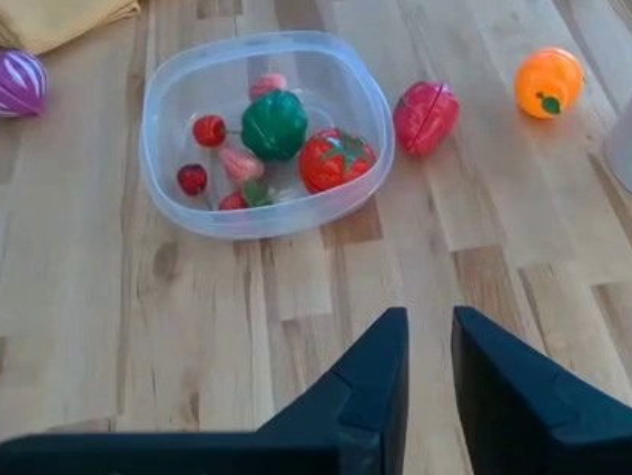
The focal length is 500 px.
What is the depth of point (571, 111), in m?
0.443
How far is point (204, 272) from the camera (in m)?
0.353
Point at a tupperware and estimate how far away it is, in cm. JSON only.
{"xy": [164, 179], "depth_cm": 35.8}
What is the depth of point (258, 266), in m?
0.357
